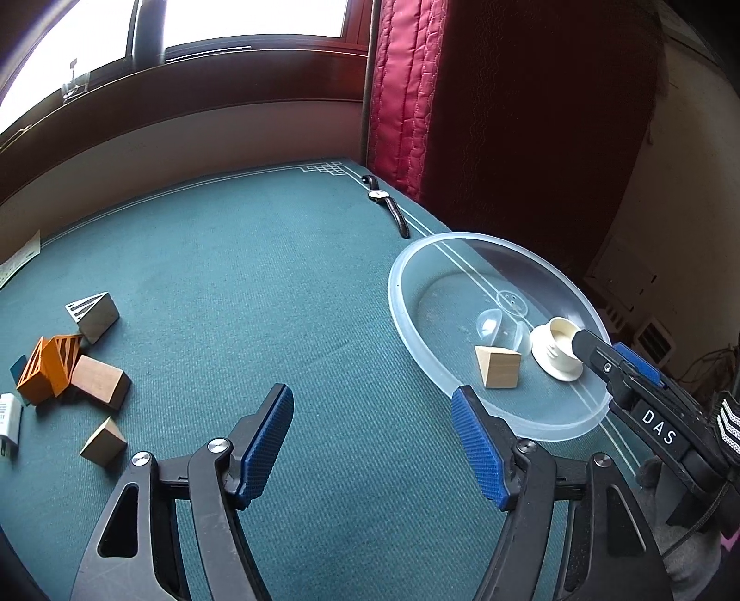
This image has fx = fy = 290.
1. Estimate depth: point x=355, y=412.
About 17.3 cm.
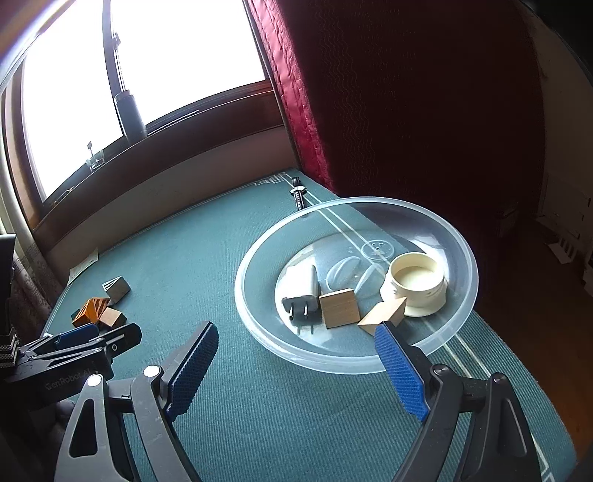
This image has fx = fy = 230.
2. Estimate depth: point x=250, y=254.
About 24.4 cm.
